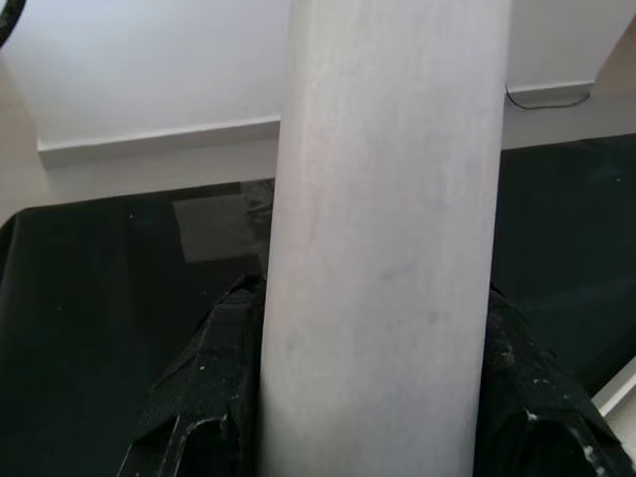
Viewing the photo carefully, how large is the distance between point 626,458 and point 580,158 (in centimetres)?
37.8

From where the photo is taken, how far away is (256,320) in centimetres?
7.4

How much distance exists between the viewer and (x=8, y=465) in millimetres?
184

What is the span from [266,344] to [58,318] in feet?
0.74

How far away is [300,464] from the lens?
0.06 metres

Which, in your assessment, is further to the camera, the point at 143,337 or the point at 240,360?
the point at 143,337

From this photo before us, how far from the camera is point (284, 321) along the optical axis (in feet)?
0.20

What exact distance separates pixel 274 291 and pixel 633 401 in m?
0.25

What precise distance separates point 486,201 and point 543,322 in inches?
9.13

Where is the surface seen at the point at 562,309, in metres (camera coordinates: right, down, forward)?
(0.149, 0.043, 0.266)

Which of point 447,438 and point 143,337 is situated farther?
point 143,337

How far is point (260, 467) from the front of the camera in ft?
0.21

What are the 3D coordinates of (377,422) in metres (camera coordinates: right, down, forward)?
(0.008, 0.025, 0.059)

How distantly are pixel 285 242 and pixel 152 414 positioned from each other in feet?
0.10

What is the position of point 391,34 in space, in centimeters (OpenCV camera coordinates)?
(1.0, -2.7, 5.7)

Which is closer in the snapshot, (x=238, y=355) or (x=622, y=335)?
(x=238, y=355)

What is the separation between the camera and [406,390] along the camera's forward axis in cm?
5.9

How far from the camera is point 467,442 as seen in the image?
0.06 meters

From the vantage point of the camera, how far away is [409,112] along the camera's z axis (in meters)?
0.06

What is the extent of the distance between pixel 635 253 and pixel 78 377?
360 mm

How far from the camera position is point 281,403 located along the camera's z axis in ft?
0.20
